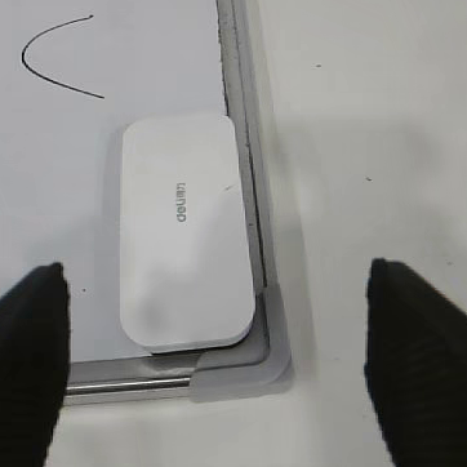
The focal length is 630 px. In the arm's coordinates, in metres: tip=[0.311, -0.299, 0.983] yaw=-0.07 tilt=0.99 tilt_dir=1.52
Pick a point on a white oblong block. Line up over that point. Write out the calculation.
White oblong block: pixel (183, 231)
Where the gripper would land: (221, 460)
Gap right in the image ≈ -0.017 m
Gap up in the image ≈ 0.099 m
Image right, in the arm's axes = (cos(yaw), sin(yaw)) = (cos(-0.07), sin(-0.07)) = (0.998, -0.070)
Image up, in the arm's axes = (-sin(yaw), cos(yaw)) = (0.070, 0.998)
Move = gap right * image right + gap up * image up = -0.017 * (0.998, -0.070) + 0.099 * (0.070, 0.998) = (-0.010, 0.100) m
Goal = tip + move = (0.311, -0.299) + (-0.010, 0.100) = (0.301, -0.199) m
Length of the move = sqrt((-0.010)^2 + 0.100^2) = 0.100 m
Already lined up (within 0.02 m)? 0.100 >= 0.02, so no
